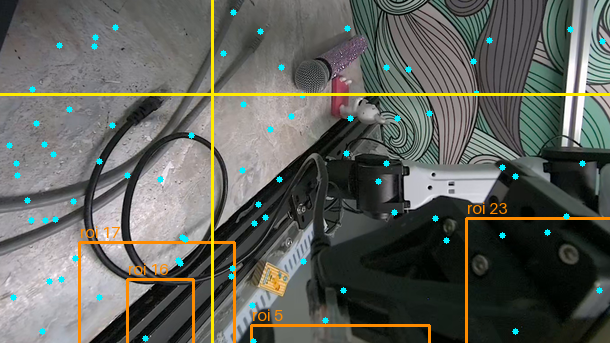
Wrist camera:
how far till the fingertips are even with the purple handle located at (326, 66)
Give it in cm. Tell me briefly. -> About 41.9 cm, forward only.
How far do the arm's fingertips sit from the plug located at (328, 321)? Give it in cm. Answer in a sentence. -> The fingertips are 0.8 cm from the plug located at (328, 321).
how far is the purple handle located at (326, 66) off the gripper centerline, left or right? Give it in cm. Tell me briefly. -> Estimate: 0.2 cm left.
